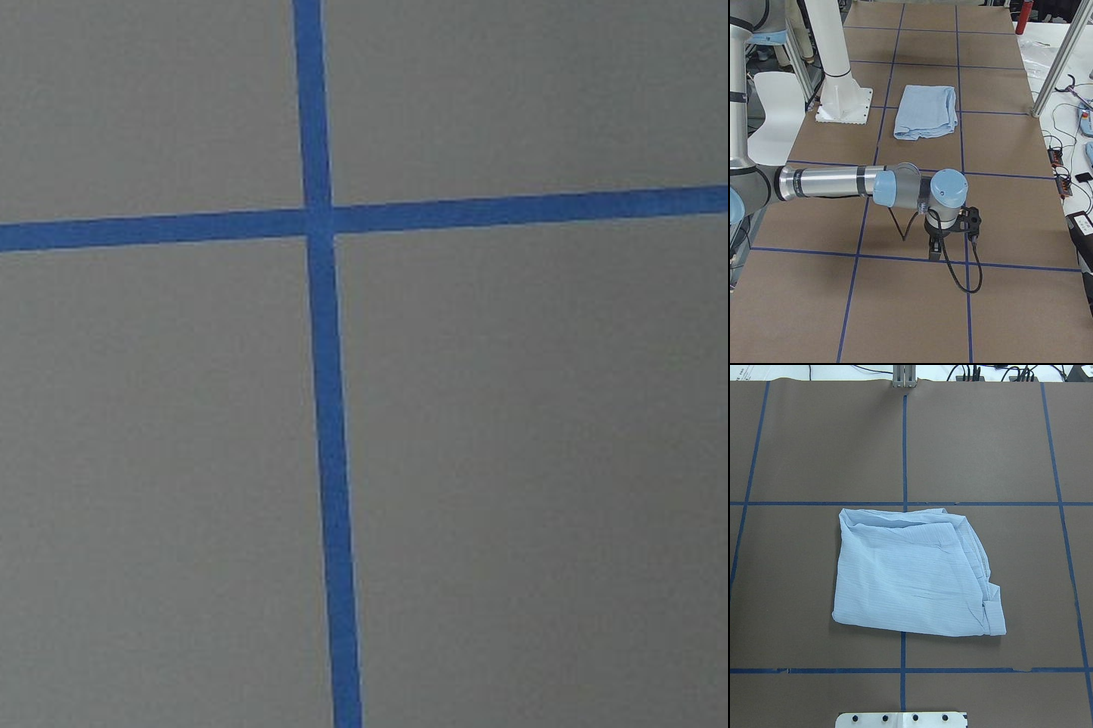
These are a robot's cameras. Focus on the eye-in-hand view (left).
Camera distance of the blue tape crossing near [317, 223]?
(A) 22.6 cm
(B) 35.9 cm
(B) 35.9 cm

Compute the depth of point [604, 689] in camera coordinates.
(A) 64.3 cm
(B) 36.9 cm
(B) 36.9 cm

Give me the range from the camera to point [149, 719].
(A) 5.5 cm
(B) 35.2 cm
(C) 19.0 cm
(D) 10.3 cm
(B) 35.2 cm

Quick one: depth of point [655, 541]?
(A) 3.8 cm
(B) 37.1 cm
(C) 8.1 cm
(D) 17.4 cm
(B) 37.1 cm

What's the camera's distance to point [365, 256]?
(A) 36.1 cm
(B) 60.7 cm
(A) 36.1 cm

